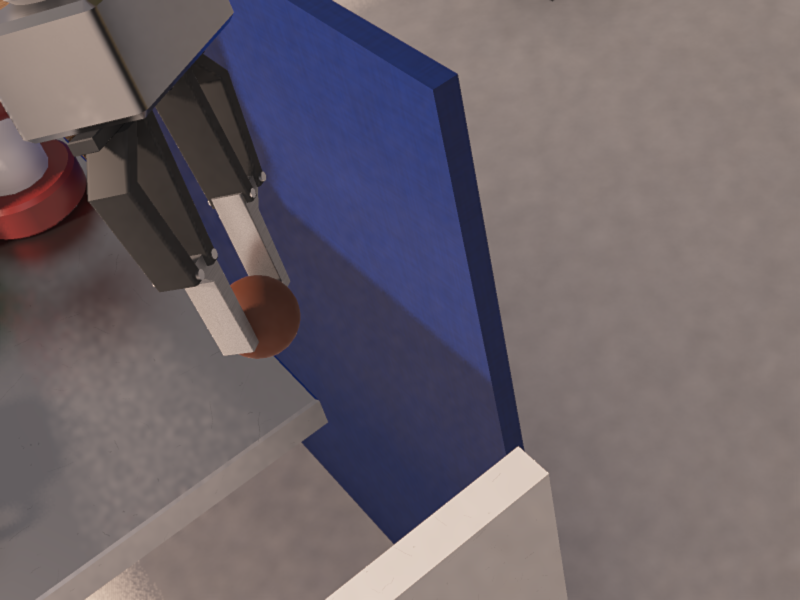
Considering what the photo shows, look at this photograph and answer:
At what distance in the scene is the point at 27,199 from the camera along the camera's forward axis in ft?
2.905

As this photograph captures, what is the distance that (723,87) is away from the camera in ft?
7.255

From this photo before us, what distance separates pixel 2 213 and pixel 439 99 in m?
0.448

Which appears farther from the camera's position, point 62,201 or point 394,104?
point 62,201

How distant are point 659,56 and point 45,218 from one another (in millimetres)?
1751

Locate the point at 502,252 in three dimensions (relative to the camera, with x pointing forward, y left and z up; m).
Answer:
(2.004, -0.199, 0.092)

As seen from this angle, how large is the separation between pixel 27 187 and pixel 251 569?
913mm

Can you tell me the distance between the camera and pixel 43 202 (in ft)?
2.915

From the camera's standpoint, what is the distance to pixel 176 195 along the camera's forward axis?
0.422 metres

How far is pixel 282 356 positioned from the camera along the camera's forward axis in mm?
1481

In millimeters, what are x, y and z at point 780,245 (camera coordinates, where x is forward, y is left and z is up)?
(1883, -696, 100)

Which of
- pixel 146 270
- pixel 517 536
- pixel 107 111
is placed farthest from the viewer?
pixel 517 536

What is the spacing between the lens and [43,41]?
1.197ft

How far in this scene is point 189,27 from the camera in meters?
0.410

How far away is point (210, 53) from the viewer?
938 mm

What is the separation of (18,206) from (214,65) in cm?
48.7

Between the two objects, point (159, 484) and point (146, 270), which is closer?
point (146, 270)
